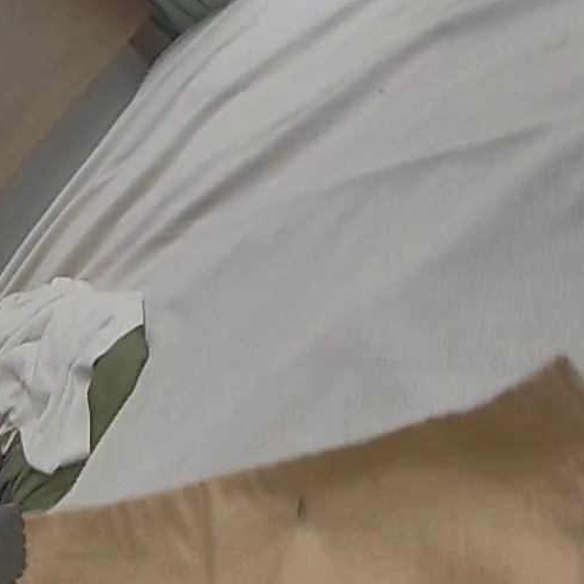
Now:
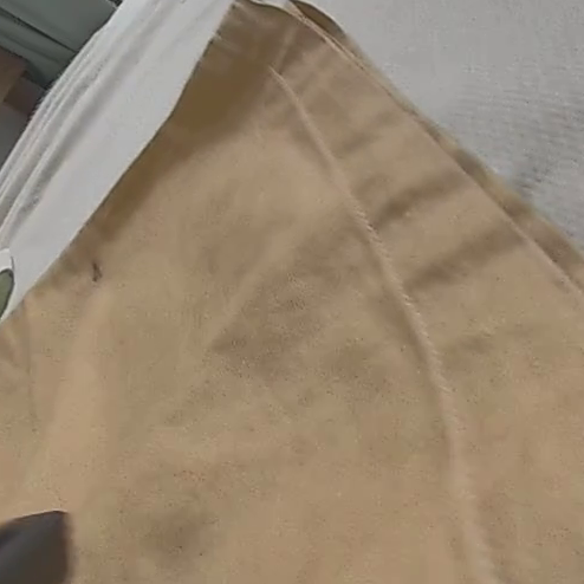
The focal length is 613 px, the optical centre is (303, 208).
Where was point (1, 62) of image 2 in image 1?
[133, 1]
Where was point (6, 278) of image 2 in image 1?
[140, 342]
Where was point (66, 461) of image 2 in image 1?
out of view
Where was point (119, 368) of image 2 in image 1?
out of view
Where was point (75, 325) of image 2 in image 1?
[269, 552]
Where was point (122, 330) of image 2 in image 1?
out of view
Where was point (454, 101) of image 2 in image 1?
out of view
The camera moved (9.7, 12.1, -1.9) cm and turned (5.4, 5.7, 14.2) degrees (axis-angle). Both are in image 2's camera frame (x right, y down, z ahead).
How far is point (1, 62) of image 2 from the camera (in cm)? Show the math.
Match in image 1: (133, 1)
Lens distortion: too large to triangulate
Depth ≈ 131.5 cm
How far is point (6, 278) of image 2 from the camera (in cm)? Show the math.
Match in image 1: (140, 342)
Lens distortion: too large to triangulate
Depth ≈ 45.5 cm
